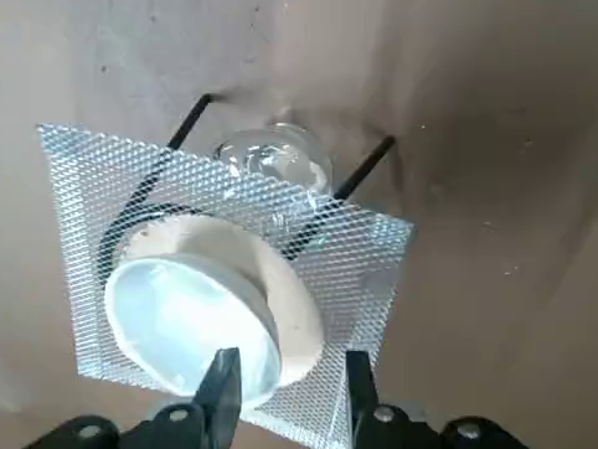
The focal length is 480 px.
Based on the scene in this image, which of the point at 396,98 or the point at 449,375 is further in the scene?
the point at 449,375

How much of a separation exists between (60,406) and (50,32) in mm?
396

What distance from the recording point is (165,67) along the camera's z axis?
0.922 ft

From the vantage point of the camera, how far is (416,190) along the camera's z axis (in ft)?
0.90

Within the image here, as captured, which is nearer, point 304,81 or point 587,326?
point 304,81

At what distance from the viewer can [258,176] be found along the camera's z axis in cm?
15.0

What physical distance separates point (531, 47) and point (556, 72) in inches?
0.68

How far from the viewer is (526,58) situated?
22.1 centimetres

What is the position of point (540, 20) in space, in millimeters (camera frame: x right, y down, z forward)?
(111, -94, 211)

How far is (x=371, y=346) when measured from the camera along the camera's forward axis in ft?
0.54

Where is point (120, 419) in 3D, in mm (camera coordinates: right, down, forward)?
(-179, 197, 500)

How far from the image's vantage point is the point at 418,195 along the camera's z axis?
0.28 metres

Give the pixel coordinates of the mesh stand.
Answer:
(82, 202)

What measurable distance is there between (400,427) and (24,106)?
329 millimetres

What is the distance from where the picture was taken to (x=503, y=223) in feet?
0.88

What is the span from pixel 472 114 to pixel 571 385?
201 mm

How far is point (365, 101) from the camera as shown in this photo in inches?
10.04

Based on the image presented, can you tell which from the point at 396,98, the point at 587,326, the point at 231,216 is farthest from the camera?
the point at 587,326
